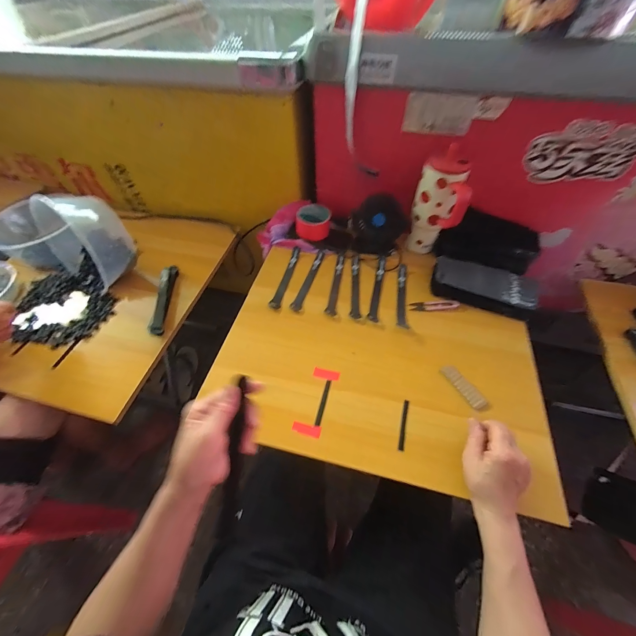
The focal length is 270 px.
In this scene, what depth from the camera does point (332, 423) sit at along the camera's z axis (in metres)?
0.472

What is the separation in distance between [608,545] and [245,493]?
111.1 cm

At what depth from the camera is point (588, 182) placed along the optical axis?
56.3 cm

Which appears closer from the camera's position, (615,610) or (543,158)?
(543,158)

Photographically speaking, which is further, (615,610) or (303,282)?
(615,610)

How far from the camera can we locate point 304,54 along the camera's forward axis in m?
0.530

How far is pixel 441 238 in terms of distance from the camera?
0.668 m

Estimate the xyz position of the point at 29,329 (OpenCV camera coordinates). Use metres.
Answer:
(-0.689, 0.028, 0.656)

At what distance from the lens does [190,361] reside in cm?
118.6

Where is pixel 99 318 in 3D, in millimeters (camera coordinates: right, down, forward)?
(-526, 2, 661)

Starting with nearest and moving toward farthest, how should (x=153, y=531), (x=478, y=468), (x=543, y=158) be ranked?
(x=153, y=531) → (x=478, y=468) → (x=543, y=158)

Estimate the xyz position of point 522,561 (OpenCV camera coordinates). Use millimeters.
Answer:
(246, 293, 331)

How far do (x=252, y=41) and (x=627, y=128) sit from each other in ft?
7.322

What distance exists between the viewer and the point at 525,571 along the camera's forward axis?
32.6 cm

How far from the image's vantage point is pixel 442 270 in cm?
59.4

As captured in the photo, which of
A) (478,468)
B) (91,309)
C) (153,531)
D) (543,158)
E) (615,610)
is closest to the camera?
(153,531)

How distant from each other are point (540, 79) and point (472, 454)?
67.6 centimetres

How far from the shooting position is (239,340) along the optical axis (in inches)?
21.99

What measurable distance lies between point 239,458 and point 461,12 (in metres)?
1.381

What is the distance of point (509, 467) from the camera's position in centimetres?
35.5

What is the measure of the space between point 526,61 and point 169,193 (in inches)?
39.85

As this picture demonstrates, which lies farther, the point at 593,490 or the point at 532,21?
the point at 593,490

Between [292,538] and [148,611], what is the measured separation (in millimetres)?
290
